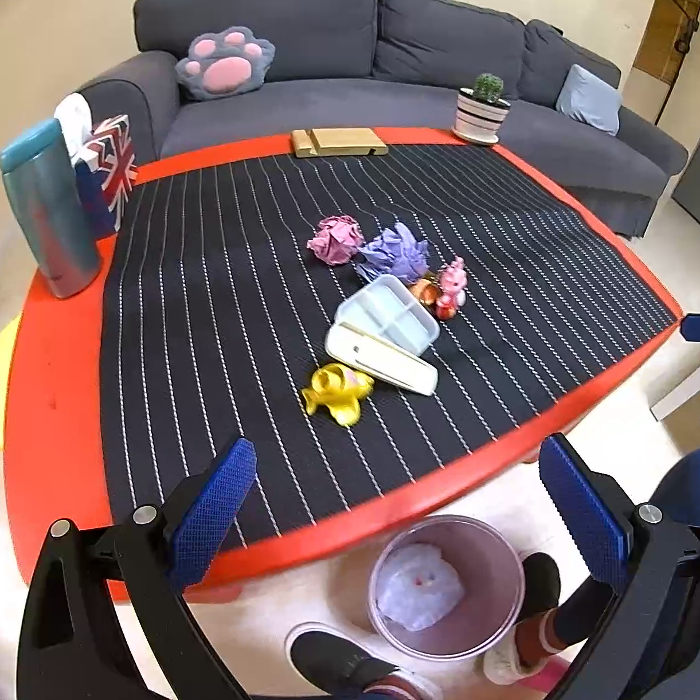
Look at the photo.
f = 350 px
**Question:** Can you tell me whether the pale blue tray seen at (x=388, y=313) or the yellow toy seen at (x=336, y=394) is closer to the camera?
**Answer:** yellow toy

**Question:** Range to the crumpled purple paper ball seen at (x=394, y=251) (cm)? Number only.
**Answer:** 26

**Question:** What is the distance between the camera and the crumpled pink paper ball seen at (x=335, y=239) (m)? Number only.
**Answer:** 0.26

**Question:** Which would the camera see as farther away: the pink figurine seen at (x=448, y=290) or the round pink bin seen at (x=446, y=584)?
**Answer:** round pink bin

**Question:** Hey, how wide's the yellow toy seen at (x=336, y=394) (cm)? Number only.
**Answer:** 3

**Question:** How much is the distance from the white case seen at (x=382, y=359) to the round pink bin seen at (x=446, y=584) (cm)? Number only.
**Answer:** 51

